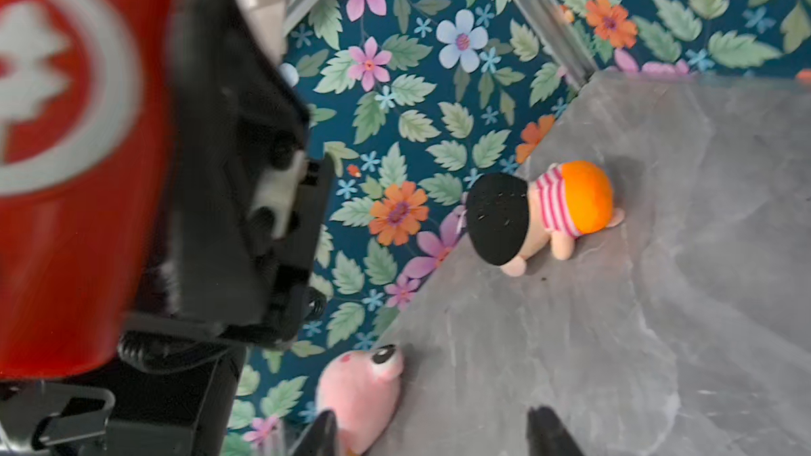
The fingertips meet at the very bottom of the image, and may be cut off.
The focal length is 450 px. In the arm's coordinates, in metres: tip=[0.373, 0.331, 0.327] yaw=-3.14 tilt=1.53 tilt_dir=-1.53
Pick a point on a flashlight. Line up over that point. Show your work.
Flashlight: pixel (19, 93)
Where the gripper would land: (424, 433)
Error right in the image ~ -0.002 m
Error up in the image ~ 0.003 m
Image right, in the arm's axes = (cos(yaw), sin(yaw)) = (cos(-3.14), sin(-3.14)) = (-1.000, -0.002)
Image up, in the arm's axes = (-sin(yaw), cos(yaw)) = (0.002, -1.000)
Move = error right * image right + error up * image up = -0.002 * (-1.000, -0.002) + 0.003 * (0.002, -1.000) = (0.002, -0.003) m
Goal = tip + move = (0.373, 0.331) + (0.002, -0.003) = (0.375, 0.328) m
Length of the move = sqrt(0.002**2 + (-0.003)**2) = 0.004 m
Lined up before the move (within 0.02 m)? 0.004 < 0.02, so yes
